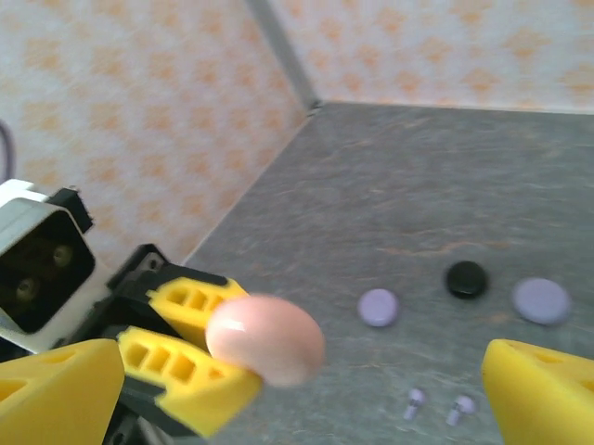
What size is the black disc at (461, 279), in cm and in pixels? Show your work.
True size ≈ 4.7 cm
Edge pixels: (445, 279), (487, 279)
Size in pixels = 487 − 445 = 42 px
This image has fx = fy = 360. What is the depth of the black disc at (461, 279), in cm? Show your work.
Depth = focal length × true size / size in pixels = 360 × 4.7 / 42 = 40.3 cm
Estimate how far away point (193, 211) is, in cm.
81.2
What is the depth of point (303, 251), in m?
0.606
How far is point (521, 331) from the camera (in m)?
0.384
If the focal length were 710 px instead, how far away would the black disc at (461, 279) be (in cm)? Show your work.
Depth = focal length × true size / size in pixels = 710 × 4.7 / 42 = 79.5 cm
